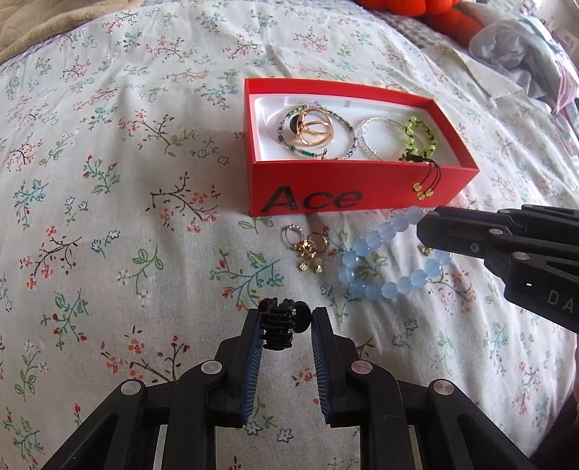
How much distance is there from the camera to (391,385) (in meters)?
0.067

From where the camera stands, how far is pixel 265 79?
174mm

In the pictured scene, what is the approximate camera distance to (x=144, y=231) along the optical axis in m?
0.164

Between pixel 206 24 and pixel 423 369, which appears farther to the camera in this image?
pixel 206 24

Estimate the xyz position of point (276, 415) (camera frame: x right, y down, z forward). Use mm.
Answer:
(-8, 97, 129)

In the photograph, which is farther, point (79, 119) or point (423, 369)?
point (79, 119)

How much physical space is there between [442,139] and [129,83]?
1.117 feet

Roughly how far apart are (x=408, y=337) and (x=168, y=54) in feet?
1.409

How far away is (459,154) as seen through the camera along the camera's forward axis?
186 millimetres

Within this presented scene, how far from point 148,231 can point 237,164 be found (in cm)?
8.7

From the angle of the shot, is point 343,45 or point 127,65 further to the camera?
point 343,45

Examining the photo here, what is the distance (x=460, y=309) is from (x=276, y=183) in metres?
0.167

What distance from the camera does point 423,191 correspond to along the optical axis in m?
0.177

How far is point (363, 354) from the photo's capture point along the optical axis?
0.158 metres

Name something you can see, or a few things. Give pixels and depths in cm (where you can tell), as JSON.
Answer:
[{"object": "floral bedspread", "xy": [144, 180], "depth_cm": 17.8}, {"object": "red box", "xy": [325, 180], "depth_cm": 16.0}, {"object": "blue bead bracelet", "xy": [383, 260]}]

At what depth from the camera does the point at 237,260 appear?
0.556 ft

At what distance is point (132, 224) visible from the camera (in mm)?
164

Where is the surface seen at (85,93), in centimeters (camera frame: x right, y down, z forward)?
(-25.3, -18.6, 21.7)
